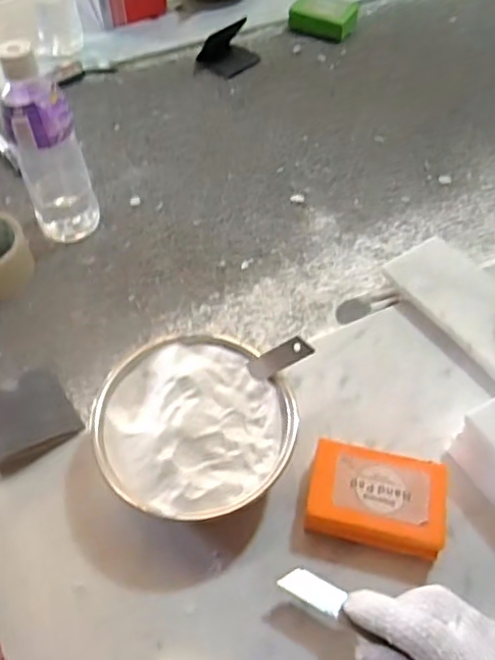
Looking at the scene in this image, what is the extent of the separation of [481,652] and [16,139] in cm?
51.8

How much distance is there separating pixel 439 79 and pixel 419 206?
0.278 m

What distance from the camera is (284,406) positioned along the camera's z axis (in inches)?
17.84

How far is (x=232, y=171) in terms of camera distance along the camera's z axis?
697mm

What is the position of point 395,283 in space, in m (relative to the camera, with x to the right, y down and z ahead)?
(0.139, -0.045, 0.565)

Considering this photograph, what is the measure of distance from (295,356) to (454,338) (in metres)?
0.166

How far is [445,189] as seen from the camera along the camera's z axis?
0.684m

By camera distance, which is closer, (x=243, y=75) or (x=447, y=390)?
(x=447, y=390)

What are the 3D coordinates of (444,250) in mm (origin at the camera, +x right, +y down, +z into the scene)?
(194, -79, 588)

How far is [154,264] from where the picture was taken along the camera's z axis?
610mm

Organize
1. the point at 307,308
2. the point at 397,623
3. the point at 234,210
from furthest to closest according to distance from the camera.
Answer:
the point at 234,210
the point at 307,308
the point at 397,623

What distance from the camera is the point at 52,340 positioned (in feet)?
1.818

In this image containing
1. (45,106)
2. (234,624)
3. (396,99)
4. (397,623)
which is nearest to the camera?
(397,623)

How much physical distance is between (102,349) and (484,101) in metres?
0.605

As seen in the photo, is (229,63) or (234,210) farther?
(229,63)

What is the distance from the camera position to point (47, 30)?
32.74 inches

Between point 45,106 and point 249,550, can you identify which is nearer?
point 249,550

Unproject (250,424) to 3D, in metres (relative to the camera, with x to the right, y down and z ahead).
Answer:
(0.002, 0.070, 0.448)

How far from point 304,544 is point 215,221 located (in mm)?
353

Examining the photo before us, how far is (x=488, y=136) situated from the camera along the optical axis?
745mm

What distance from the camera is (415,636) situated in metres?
0.352

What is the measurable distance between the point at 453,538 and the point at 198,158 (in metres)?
0.491

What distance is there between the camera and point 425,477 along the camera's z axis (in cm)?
43.4
